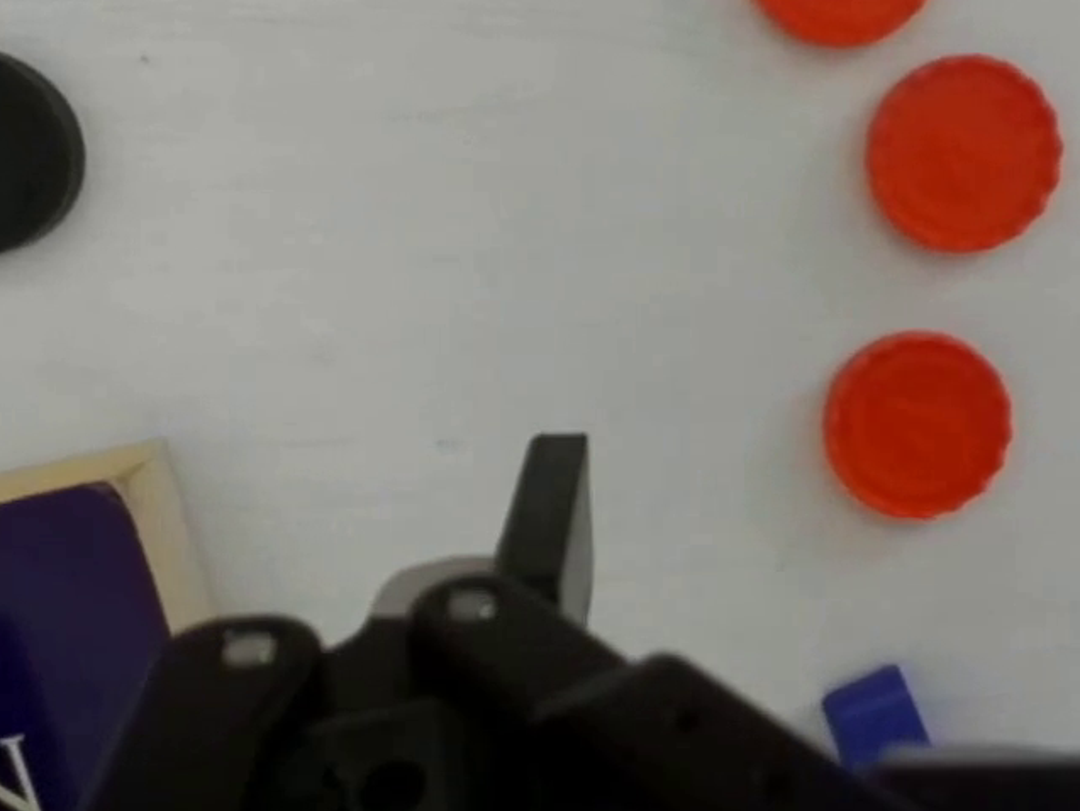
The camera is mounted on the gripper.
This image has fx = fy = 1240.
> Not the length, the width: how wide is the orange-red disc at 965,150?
3.2 centimeters
